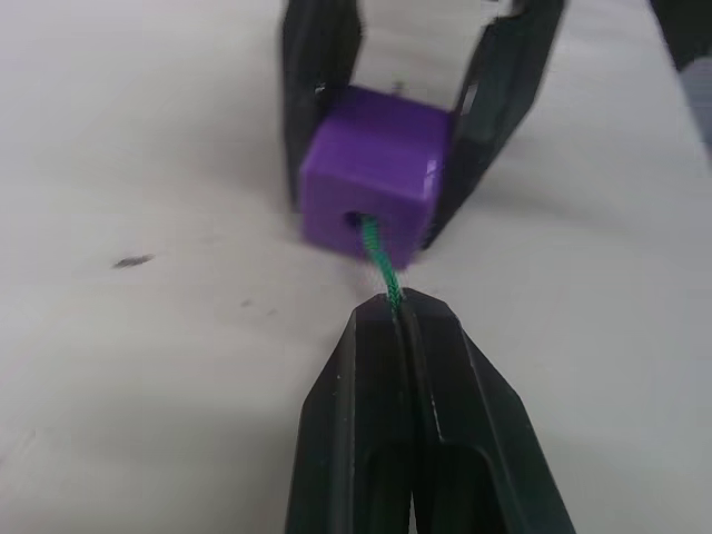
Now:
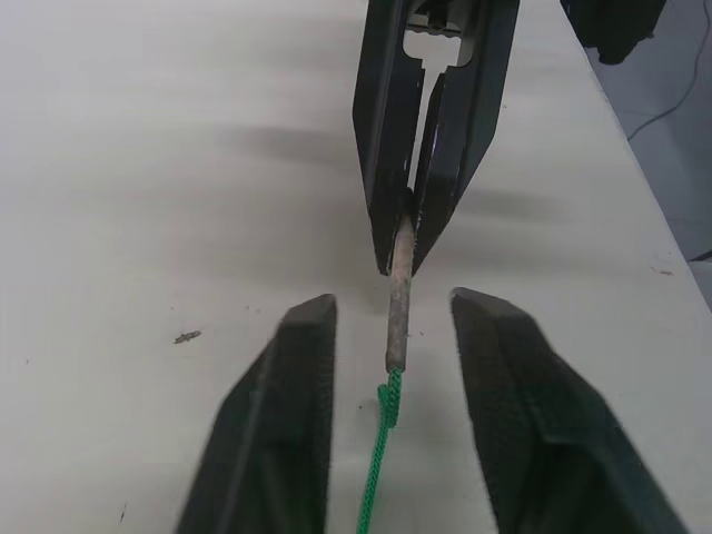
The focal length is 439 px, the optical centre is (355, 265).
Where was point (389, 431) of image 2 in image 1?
moved
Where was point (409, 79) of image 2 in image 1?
moved
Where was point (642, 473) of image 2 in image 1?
on the gripper
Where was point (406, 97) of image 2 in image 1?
moved
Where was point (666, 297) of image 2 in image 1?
out of view
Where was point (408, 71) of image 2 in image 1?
moved
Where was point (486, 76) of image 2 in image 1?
moved
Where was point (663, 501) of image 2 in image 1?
on the gripper
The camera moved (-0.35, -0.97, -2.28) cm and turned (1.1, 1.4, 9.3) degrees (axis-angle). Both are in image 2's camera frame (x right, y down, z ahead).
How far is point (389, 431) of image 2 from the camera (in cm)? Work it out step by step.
Same point in image 1: it moved, so can't triangulate
Estimated depth ≈ 9.8 cm
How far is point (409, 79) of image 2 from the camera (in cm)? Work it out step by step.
Same point in image 1: it moved, so can't triangulate
Estimated depth ≈ 9.8 cm
